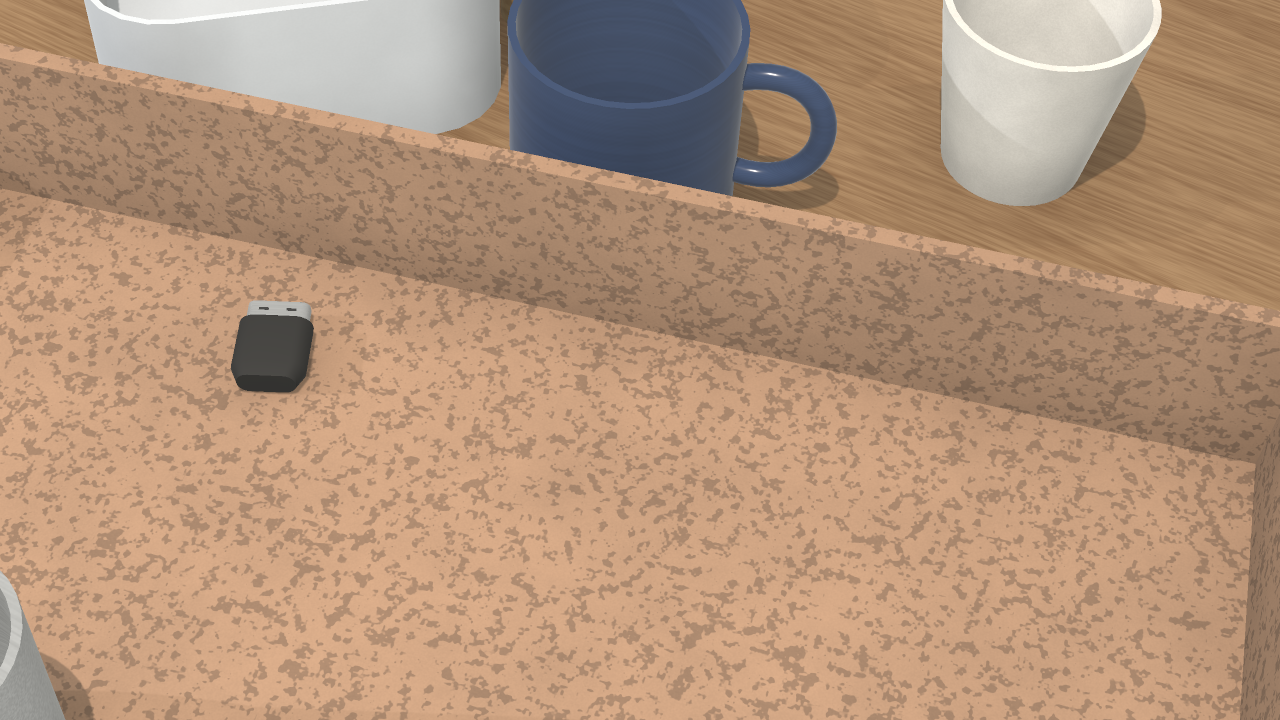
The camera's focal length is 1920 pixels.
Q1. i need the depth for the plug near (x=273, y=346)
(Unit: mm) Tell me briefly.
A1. Depth: 695 millimetres.

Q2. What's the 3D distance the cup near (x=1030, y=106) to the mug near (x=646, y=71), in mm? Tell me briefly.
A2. Roughly 156 millimetres in a straight line.

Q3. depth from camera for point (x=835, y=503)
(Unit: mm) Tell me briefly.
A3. Depth: 675 millimetres.

